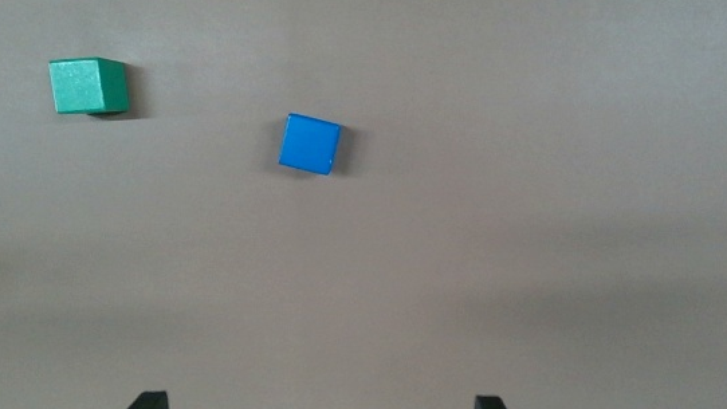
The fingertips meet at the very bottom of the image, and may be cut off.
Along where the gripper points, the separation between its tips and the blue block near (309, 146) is 0.31m.
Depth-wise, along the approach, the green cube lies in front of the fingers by 0.34m.
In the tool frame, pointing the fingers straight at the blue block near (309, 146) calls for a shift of 0.03m left and 0.09m up.
